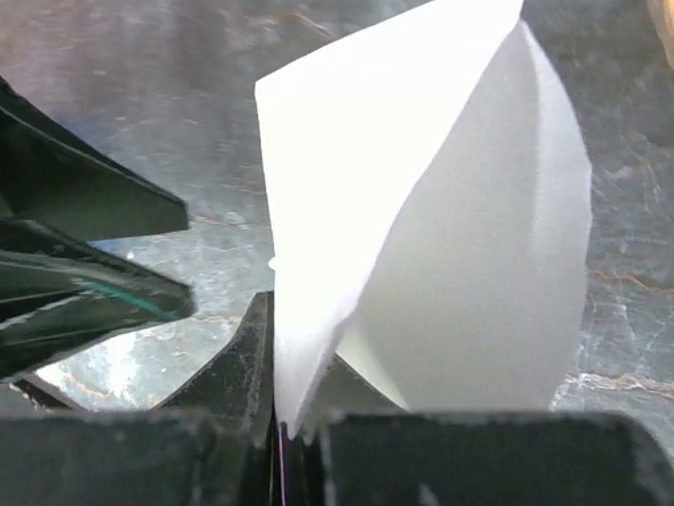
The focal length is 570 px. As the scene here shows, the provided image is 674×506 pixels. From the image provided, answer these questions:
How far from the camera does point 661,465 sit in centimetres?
3.4

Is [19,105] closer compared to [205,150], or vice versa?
[19,105]

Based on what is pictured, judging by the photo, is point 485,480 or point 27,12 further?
point 27,12

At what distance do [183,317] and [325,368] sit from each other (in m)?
0.118

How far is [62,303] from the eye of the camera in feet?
0.575

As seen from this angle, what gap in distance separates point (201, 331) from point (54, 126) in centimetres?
13.2

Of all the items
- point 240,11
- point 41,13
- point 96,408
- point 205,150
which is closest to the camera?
point 240,11

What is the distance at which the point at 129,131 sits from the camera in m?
0.278

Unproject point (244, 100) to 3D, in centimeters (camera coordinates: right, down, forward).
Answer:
(-4.0, -6.5, 24.0)

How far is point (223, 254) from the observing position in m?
0.269

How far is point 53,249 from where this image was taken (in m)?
0.160

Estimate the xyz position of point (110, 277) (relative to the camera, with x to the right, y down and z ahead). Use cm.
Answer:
(-7.1, 0.8, 17.4)

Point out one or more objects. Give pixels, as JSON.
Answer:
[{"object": "coffee filter", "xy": [428, 237]}]

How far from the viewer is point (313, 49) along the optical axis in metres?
0.218

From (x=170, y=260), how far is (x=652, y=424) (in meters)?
0.216

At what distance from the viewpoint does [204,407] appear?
79 millimetres

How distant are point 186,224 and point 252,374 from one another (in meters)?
0.150

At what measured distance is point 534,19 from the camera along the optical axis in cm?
17.9
